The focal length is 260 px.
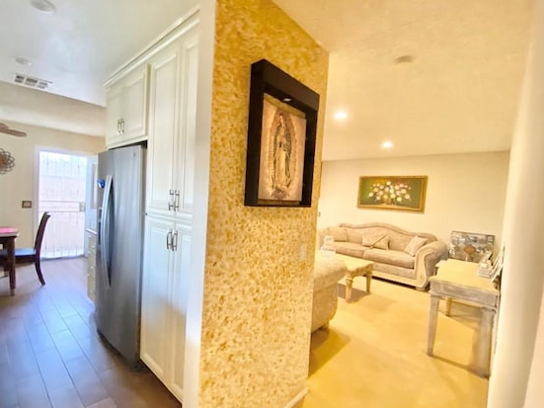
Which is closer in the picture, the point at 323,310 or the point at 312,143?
the point at 312,143

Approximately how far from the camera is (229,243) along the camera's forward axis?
129cm

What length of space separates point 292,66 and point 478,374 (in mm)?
2818

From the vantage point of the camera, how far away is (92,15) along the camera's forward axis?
62.1 inches

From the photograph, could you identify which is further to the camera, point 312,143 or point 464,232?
point 464,232

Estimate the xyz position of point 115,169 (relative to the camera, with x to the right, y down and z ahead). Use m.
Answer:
(-1.30, -0.28, 2.17)

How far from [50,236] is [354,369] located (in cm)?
581

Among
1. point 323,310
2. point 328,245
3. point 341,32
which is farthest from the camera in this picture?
point 328,245

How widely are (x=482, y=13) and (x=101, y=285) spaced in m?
3.26

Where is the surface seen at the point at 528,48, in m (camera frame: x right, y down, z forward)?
(1.45, -0.87, 1.56)

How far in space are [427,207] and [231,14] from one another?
203 inches

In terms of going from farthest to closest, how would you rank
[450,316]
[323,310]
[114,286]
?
[450,316]
[323,310]
[114,286]

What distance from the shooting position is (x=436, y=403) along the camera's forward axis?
187cm

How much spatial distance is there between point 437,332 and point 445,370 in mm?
742

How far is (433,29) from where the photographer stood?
1543mm

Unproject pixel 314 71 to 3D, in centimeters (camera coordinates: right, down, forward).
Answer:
(27, -85, 173)

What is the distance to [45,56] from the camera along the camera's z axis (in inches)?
81.6

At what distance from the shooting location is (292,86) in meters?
1.46

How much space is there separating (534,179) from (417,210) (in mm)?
4806

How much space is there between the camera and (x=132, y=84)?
2.13 meters

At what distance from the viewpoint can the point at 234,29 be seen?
125 centimetres

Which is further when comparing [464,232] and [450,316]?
[464,232]

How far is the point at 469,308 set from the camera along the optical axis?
3.55 meters
